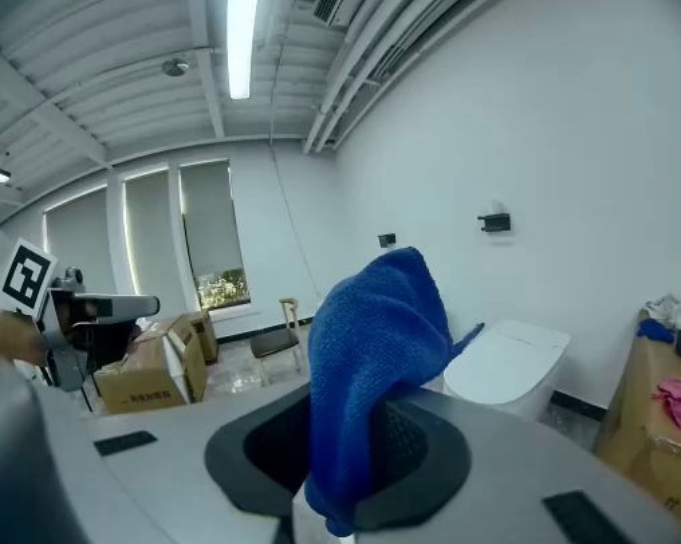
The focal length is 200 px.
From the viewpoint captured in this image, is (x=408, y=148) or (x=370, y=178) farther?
(x=370, y=178)

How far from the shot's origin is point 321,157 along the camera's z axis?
9.212 feet

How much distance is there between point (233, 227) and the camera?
2.579m

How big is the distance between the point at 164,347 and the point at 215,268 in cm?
161.4

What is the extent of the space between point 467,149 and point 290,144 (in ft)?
8.003

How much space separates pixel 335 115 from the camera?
1.960 metres

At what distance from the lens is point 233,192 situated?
8.101 feet

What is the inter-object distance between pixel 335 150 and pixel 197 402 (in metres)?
3.370

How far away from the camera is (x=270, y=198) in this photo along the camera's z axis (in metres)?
2.621

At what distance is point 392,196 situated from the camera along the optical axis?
1.902 m

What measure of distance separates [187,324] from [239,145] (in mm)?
2402

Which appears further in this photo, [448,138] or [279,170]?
[279,170]

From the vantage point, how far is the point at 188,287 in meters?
2.317

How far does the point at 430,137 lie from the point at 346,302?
1743mm

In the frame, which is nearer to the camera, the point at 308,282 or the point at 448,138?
the point at 448,138

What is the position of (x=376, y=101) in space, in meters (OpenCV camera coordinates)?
(0.355, -1.793, 1.773)

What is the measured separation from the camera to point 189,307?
228.1 cm

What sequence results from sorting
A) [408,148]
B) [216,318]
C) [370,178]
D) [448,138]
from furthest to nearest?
[216,318], [370,178], [408,148], [448,138]

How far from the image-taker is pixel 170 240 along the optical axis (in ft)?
7.161

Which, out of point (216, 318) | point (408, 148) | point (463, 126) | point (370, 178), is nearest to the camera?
point (463, 126)

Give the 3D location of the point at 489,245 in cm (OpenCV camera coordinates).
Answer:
(93.4, -17.3, 110.0)

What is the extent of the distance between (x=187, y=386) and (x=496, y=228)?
2.328 meters

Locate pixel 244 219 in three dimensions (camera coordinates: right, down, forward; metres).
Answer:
(-1.264, -0.706, 2.530)
